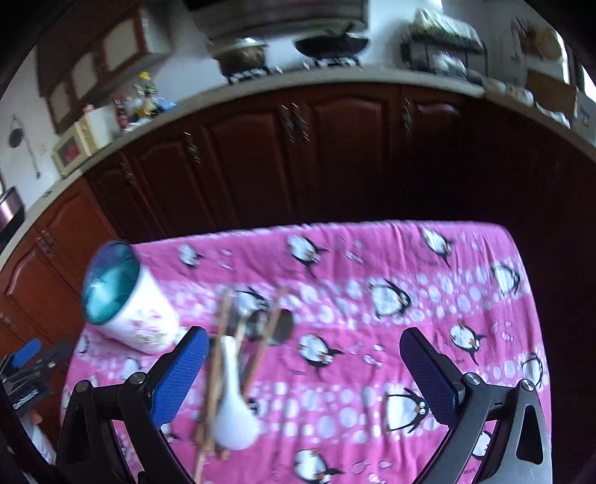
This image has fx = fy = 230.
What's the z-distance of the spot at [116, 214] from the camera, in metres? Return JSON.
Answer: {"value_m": 1.02}
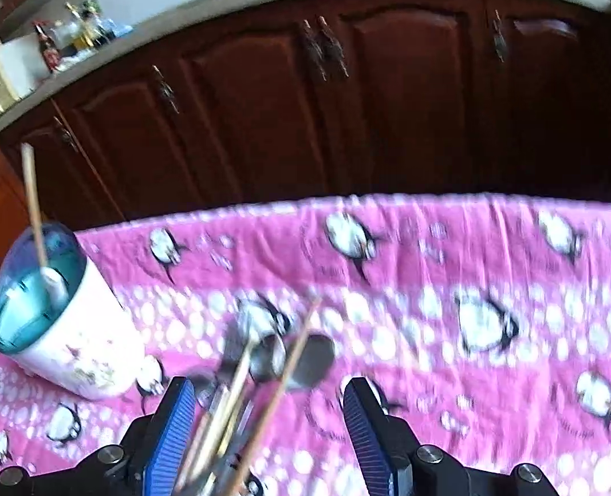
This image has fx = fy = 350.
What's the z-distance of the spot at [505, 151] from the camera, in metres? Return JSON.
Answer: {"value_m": 0.85}
